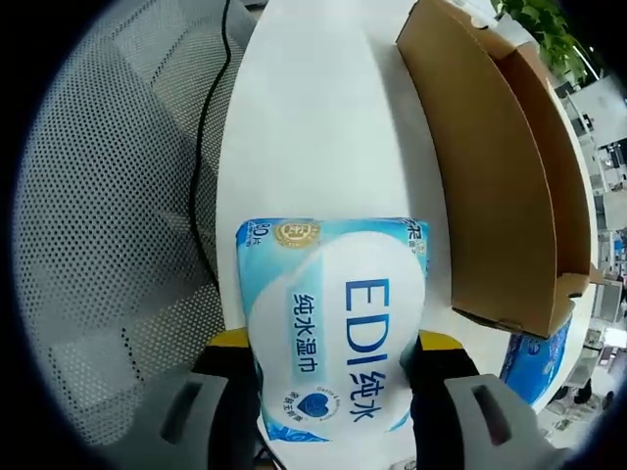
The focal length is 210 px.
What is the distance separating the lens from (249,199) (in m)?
0.127

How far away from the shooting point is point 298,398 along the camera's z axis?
0.222 feet

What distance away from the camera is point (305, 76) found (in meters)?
0.135

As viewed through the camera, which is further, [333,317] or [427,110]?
[427,110]

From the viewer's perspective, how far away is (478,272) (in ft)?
0.365

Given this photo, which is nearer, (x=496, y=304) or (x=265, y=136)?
(x=496, y=304)

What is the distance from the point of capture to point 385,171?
13.8 centimetres

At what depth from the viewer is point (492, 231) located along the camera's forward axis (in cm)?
9.8

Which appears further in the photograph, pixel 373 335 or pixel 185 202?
pixel 185 202

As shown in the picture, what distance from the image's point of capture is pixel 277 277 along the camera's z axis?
73 millimetres

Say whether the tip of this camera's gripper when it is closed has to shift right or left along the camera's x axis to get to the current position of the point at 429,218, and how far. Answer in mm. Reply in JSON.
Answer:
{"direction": "right", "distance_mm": 63}

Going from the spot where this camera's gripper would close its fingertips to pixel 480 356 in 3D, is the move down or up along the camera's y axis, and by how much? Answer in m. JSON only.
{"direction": "down", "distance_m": 0.065}

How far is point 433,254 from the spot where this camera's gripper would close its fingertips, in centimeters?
8.0

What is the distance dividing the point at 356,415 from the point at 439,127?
0.662ft

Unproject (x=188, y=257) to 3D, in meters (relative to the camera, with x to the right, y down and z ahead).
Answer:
(-0.106, 0.013, 0.128)

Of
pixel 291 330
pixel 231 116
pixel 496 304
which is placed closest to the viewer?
pixel 291 330

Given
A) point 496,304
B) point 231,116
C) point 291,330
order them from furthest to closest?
1. point 231,116
2. point 496,304
3. point 291,330

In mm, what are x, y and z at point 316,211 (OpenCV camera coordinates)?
(-8, -18, 131)

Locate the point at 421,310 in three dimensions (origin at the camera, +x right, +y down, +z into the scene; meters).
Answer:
(0.040, 0.031, 0.079)

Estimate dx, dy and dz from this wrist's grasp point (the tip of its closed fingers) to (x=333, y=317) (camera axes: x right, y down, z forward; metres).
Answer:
(-0.010, -0.026, -0.055)

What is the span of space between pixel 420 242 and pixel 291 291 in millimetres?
58

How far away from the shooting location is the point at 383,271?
7.8 cm

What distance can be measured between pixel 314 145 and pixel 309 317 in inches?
4.44

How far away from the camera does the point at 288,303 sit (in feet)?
0.234

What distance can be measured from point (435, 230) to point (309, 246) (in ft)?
0.356
